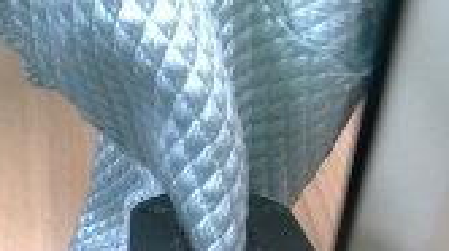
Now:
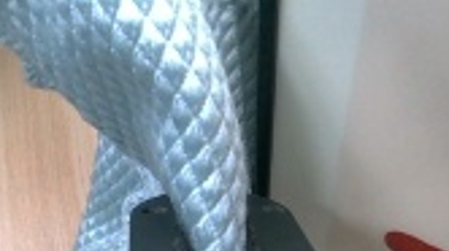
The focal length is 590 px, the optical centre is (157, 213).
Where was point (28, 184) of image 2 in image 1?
[71, 214]
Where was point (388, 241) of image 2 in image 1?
out of view
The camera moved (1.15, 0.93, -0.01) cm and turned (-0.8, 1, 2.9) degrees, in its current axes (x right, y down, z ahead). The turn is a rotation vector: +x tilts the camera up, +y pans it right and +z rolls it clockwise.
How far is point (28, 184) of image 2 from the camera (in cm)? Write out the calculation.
In image 1: (71, 214)
Lens distortion: small
Corrected for the turn = (71, 214) rotated by (0.8, -1, -2.9) degrees = (60, 210)
Shift in x = 60 - 28 = 32 px
Pixels from centre = 60 - 157 = -97 px
Depth = (focal length · move right - pixels from centre · move ahead) / shift = (590 · 1.15 - (-97) · (-0.01)) / 32 = (678.5 - 0.97) / 32 = 677.53 / 32 = 21.2 cm
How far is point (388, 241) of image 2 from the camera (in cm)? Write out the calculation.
In image 1: out of view, so can't triangulate
Estimated depth ≈ 9.2 cm
